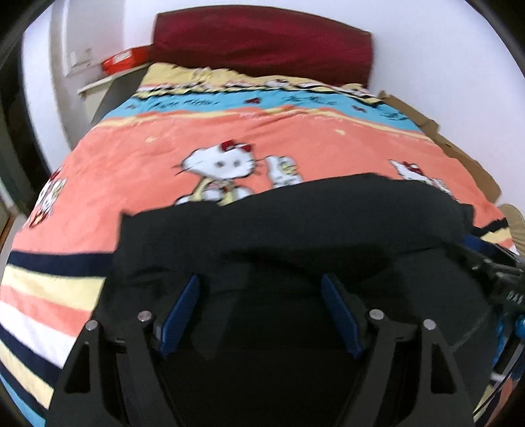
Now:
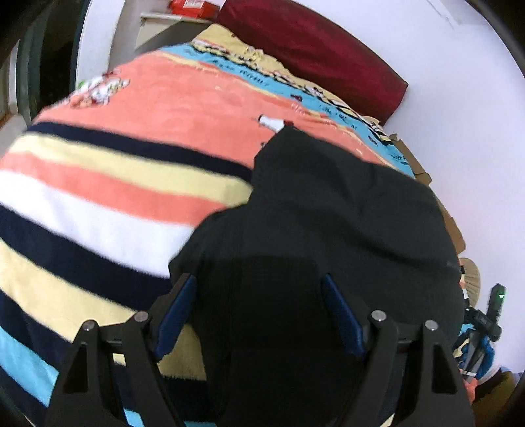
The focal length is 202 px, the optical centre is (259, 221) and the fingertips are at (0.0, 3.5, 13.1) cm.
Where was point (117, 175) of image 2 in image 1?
[53, 299]
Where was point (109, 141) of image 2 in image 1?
[47, 263]
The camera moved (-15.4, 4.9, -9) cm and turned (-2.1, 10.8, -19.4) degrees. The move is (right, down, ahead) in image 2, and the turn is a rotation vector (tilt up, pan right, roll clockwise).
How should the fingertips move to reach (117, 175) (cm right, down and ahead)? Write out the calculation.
Match in image 1: (53, 299)
Lens distortion: too large to triangulate
Depth: about 17.7 cm
Right of the camera: about -15.5 cm
Down from the camera: about -5.0 cm
Offset = (right, down, depth) - fingertips = (-15.5, -5.0, 17.7) - (0.0, 3.5, 13.1) = (-15.5, -8.5, 4.6) cm
Between the fingers? no
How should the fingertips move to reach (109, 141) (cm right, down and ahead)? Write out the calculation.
Match in image 1: (47, 263)
Lens distortion: too large to triangulate
Depth: about 19.6 cm
Right of the camera: about -19.8 cm
Down from the camera: about -10.6 cm
Offset = (right, down, depth) - fingertips = (-19.8, -10.6, 19.6) - (0.0, 3.5, 13.1) = (-19.8, -14.1, 6.5) cm
Between the fingers? no
